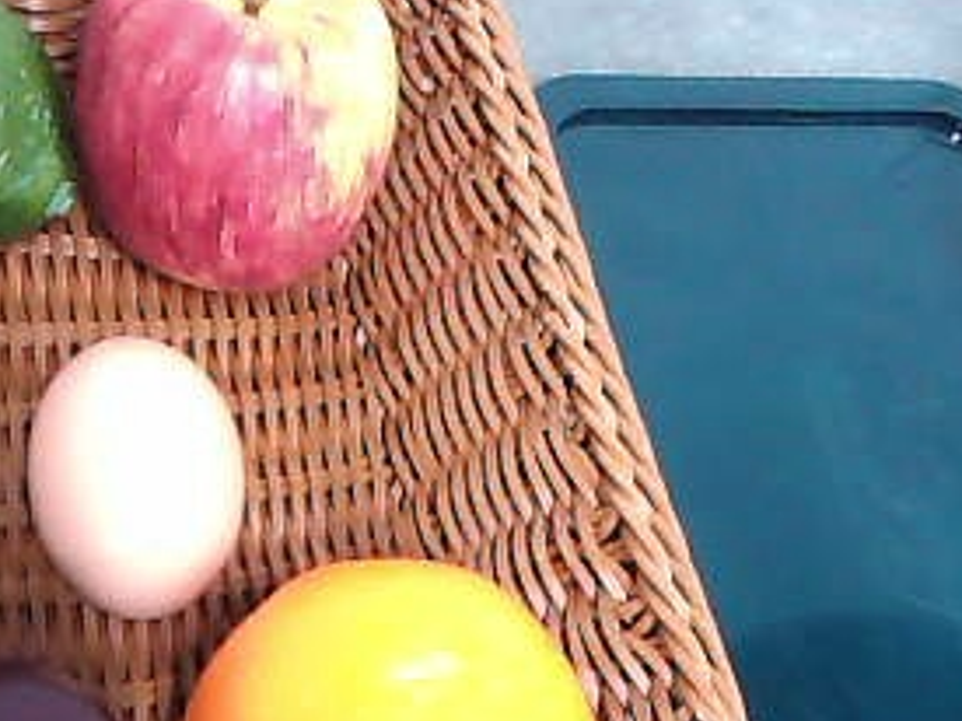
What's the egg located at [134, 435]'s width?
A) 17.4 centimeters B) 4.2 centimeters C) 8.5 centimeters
B)
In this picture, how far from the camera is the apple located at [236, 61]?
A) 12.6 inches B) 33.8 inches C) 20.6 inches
A)
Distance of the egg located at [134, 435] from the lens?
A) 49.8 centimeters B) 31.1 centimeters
B)
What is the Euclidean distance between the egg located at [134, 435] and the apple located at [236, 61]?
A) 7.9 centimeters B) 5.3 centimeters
A)
